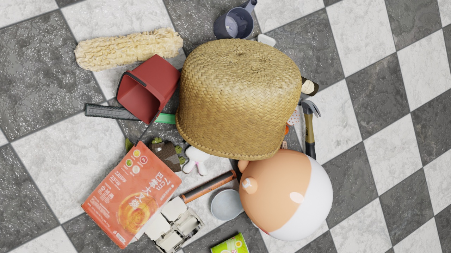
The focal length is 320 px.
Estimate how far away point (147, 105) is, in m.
0.730
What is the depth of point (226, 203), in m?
0.985
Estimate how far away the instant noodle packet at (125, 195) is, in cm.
82.0
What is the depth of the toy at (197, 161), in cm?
95.6
